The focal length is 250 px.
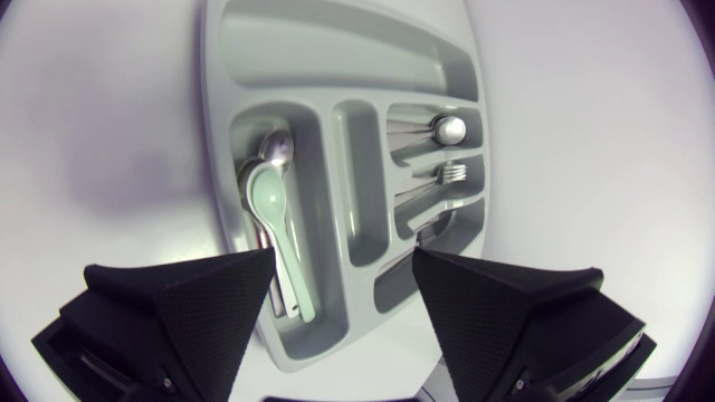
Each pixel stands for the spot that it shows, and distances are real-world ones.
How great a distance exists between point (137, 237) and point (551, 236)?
0.74 meters

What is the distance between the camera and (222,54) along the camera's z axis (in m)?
0.14

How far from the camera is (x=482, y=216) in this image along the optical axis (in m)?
0.36

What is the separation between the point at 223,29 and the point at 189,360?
0.610 ft

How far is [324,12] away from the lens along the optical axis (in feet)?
0.55

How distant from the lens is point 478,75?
31.7cm

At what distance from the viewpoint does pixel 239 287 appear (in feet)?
0.27

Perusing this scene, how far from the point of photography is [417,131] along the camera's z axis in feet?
0.96

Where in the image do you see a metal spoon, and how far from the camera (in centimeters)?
(268,151), 15.6 centimeters

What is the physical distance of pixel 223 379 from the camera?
6.4 centimetres

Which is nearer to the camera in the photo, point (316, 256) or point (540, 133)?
point (316, 256)

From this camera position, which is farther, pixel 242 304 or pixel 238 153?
pixel 238 153

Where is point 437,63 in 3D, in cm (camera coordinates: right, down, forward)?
(13.5, -18.8, 33.2)

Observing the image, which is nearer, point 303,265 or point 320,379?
point 303,265

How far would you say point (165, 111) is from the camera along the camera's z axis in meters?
0.12

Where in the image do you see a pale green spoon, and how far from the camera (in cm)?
(274, 223), 16.9 cm

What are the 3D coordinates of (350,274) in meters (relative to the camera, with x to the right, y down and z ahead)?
(0.002, 0.063, 0.180)

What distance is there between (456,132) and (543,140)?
1.095ft

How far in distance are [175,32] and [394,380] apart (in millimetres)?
521
